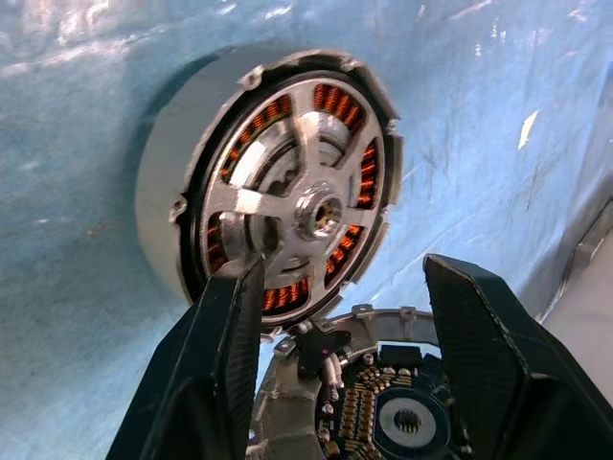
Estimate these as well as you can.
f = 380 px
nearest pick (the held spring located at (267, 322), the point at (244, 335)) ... not in this picture
the point at (221, 241) depth from viewpoint (cm) ... 10.3
direct distance the point at (89, 389)–the grey housing located at (168, 212) (cm) ... 7.8
spoked rotor position in the image ... (298, 205)
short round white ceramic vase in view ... nope
